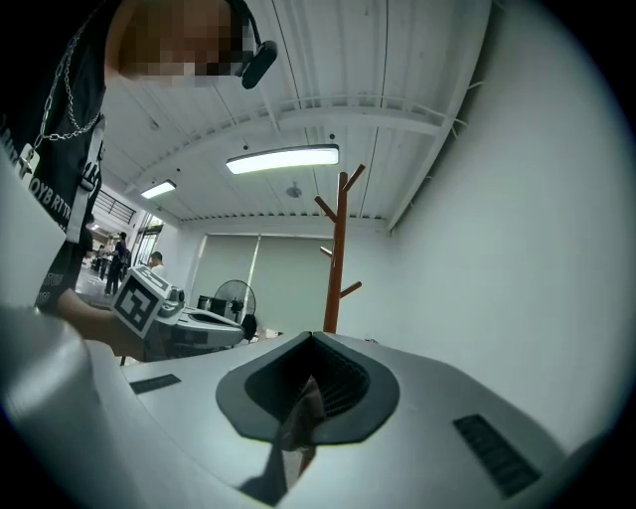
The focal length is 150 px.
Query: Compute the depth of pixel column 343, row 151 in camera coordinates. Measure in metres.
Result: 1.3 meters
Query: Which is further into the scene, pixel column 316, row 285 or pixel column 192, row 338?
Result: pixel column 316, row 285
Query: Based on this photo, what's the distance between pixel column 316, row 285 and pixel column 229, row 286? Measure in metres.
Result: 1.3 meters
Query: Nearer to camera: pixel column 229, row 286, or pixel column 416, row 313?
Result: pixel column 416, row 313
